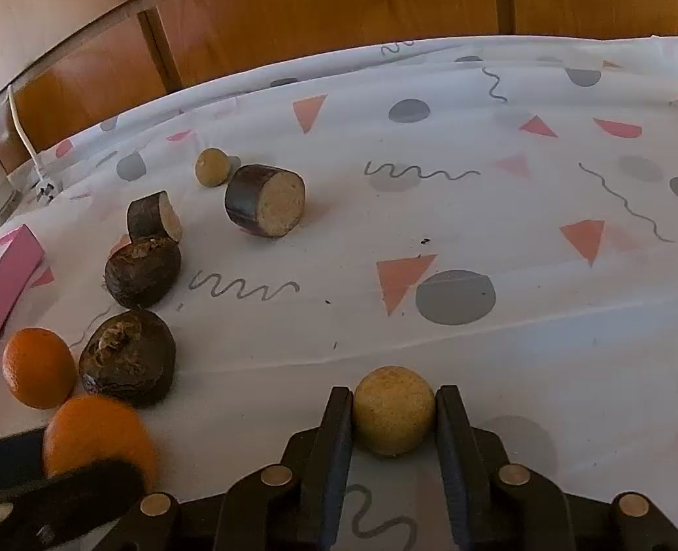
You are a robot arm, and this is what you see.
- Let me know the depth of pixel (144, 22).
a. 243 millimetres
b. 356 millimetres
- b
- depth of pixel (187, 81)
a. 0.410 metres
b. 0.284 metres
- a
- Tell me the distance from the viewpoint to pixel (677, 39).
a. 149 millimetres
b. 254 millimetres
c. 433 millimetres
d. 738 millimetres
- b
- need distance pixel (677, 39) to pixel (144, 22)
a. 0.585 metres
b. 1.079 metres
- a
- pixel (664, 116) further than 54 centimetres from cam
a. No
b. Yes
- a
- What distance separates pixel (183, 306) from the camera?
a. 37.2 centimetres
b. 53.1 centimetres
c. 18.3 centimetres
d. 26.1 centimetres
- c
